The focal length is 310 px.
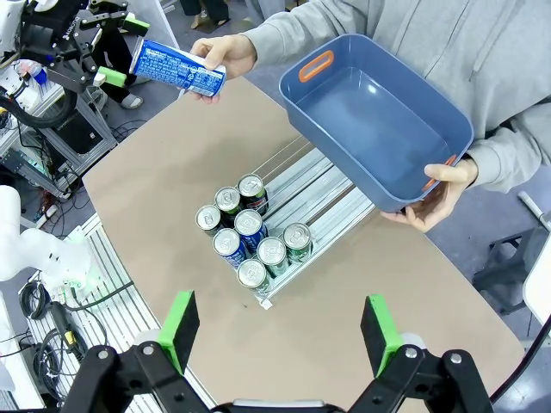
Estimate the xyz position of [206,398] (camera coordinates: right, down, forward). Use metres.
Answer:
(-0.180, 0.486, 0.697)

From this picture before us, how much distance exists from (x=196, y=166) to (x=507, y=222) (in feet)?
5.837

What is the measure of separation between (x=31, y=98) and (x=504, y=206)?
2785 millimetres

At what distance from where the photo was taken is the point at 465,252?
4.920ft

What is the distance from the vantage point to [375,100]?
0.522m

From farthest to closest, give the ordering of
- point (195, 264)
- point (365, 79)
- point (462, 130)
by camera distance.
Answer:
point (195, 264), point (365, 79), point (462, 130)

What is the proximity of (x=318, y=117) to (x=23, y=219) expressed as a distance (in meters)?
2.223

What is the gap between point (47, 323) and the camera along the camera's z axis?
80.7 centimetres

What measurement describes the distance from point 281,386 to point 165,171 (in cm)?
61.1

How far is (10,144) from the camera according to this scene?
1.307m

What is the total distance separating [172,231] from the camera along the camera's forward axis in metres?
0.737

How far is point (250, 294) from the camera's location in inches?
25.92

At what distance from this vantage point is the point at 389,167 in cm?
48.4

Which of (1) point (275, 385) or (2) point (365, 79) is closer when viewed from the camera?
(2) point (365, 79)

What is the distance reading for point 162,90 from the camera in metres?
2.120

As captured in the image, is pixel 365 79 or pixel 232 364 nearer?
pixel 365 79

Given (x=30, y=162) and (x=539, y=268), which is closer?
(x=539, y=268)

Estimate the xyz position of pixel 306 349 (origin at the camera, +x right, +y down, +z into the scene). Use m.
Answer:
(0.065, 0.285, 0.602)

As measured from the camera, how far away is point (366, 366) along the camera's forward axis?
57.4cm

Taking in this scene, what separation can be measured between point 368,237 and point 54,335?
1.015m

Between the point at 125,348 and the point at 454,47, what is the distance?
104.8 centimetres

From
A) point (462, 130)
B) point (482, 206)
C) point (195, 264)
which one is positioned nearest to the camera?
point (462, 130)

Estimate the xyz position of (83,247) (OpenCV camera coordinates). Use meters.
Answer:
(-0.618, 0.110, 0.863)
